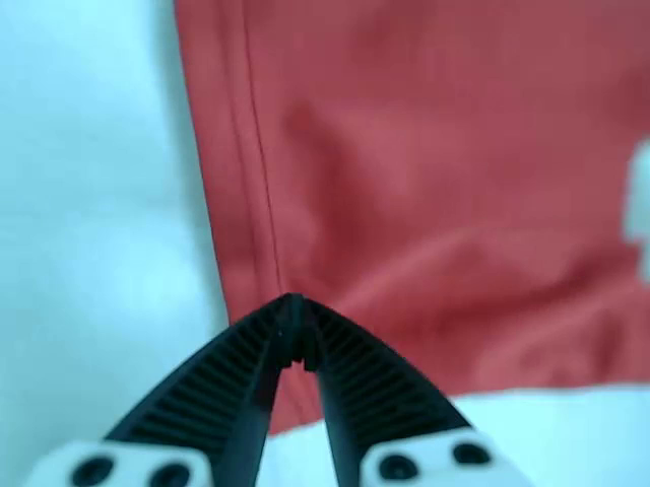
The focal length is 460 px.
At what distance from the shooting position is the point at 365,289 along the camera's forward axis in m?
0.175

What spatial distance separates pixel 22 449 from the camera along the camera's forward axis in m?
0.199

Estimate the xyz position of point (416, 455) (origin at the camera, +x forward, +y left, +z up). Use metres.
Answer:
(0.075, -0.015, -0.034)

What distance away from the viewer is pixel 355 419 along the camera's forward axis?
86 mm

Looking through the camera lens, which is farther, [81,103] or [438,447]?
[81,103]

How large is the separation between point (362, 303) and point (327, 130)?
0.066 m

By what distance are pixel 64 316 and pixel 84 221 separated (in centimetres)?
4.1

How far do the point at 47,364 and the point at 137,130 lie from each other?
0.340ft

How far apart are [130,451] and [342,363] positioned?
4.5 cm

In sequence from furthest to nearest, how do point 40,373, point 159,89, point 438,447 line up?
point 40,373 > point 159,89 > point 438,447

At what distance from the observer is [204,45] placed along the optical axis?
5.59 inches

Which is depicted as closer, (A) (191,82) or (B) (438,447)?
(B) (438,447)

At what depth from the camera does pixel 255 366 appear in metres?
0.102

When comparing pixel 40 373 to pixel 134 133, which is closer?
pixel 134 133

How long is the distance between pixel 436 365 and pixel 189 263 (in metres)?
0.106

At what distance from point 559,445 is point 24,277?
0.220m

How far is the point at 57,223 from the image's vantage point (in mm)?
159

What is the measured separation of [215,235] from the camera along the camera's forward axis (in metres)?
0.161

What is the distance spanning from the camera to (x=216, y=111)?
0.487 ft

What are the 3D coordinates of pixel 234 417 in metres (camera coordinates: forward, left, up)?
(0.087, 0.017, -0.033)

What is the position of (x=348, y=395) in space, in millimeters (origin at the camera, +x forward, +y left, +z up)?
(92, -5, -30)

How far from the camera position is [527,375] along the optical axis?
187 mm

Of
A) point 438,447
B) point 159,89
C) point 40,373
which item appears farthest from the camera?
point 40,373
